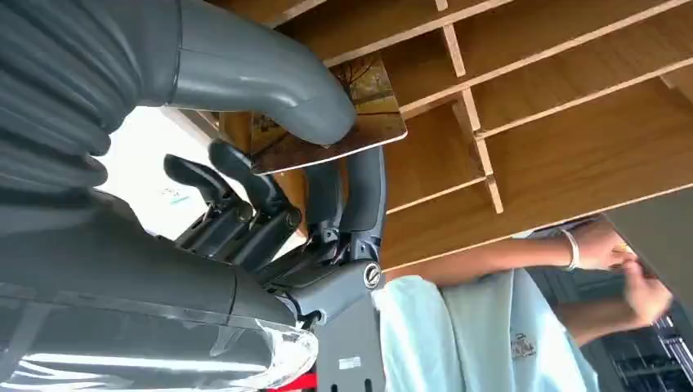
front-most of the point at (646, 239), the point at (631, 51) - the point at (631, 51)
depth order the point at (160, 199) vs the point at (583, 85) - farther - the point at (160, 199)
less depth (the point at (562, 71) vs the point at (325, 340)) - the point at (562, 71)
the point at (614, 20) depth value - 12.9 cm
distance the point at (325, 340) to the point at (583, 85) - 107.6 cm
Euclidean distance the point at (646, 239) to the point at (631, 51) - 13.8 cm
estimated 3D distance, the point at (562, 71) to the point at (614, 20) - 3.1 cm
